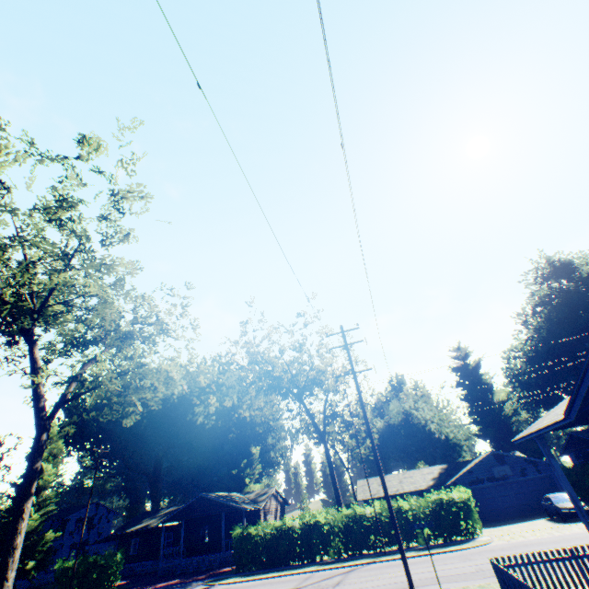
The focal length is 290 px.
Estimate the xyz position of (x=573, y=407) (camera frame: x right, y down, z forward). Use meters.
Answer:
(6.74, 2.72, 7.11)

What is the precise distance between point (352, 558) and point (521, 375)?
1777 inches

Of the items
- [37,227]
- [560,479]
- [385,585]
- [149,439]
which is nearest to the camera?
[560,479]

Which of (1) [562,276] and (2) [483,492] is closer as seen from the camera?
(2) [483,492]

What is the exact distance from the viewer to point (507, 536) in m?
20.3

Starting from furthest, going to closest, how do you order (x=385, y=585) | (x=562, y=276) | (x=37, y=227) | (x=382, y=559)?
(x=562, y=276), (x=382, y=559), (x=37, y=227), (x=385, y=585)

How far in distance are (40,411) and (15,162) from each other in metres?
11.9

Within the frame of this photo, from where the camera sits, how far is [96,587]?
88.0ft

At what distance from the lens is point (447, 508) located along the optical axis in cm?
2300

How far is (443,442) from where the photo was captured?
59688 millimetres

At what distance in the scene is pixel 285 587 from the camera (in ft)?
56.7

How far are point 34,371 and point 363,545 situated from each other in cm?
2550

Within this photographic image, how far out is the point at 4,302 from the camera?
52.1 feet

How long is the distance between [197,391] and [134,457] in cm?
1536

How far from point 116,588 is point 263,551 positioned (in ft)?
50.0

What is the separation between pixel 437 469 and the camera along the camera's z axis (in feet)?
128

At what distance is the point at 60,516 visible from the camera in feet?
167

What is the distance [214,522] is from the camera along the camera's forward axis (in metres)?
37.3

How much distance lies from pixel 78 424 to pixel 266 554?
51.1 metres

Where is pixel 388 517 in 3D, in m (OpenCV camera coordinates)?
(7.53, 17.82, 23.52)

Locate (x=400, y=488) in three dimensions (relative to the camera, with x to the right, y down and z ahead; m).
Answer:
(13.05, 23.78, 36.16)

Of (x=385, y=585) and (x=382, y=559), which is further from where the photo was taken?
(x=382, y=559)

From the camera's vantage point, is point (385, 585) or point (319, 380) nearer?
point (385, 585)
